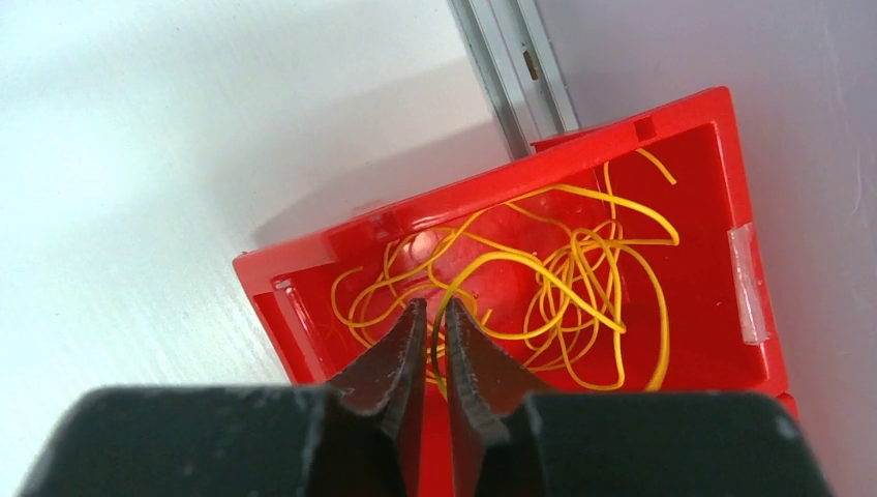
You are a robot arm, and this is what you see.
### Please estimate the fingertips' distance from the red tray seen at column 726, row 356. [mm] Roughly is fine. Tell me briefly.
122 millimeters.

